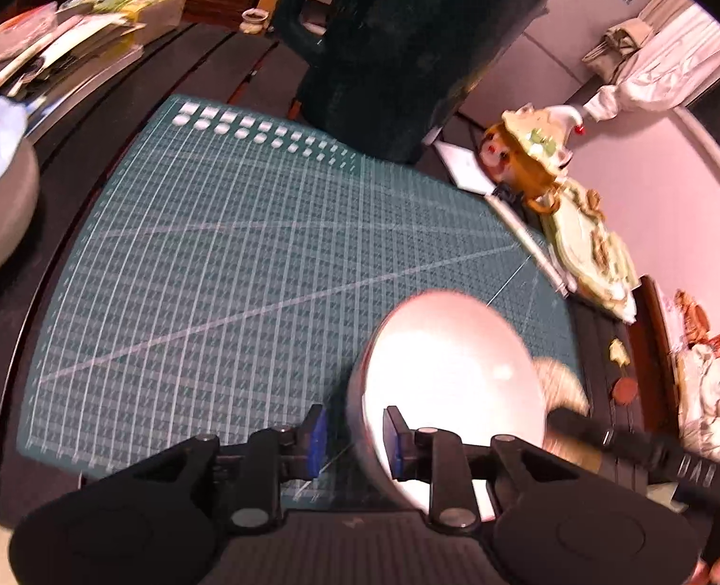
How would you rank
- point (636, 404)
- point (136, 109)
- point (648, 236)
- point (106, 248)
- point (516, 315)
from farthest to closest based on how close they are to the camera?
1. point (648, 236)
2. point (636, 404)
3. point (516, 315)
4. point (136, 109)
5. point (106, 248)

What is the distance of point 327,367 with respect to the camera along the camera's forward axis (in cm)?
20.0

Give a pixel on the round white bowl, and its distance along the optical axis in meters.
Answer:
(447, 377), 0.160 meters

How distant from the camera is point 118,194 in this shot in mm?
186

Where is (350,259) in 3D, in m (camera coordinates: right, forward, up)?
(-0.007, 0.244, 0.023)

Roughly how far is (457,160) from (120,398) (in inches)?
15.60

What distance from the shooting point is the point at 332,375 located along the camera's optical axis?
199mm

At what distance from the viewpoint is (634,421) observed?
34.1cm

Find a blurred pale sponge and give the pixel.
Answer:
[558, 382]

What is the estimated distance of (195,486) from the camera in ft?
0.205

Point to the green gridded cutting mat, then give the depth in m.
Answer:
[244,278], 0.202 m

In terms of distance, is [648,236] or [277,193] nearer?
[277,193]

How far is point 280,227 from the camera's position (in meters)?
0.231

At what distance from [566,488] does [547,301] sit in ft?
1.046

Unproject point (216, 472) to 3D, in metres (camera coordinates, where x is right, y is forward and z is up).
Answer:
(-0.036, 0.074, -0.044)

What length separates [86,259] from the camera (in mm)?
160

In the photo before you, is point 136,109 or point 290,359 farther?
point 136,109

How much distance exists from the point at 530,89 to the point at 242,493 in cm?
187.1

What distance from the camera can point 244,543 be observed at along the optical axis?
1.85 inches

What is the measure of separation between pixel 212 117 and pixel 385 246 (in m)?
0.183
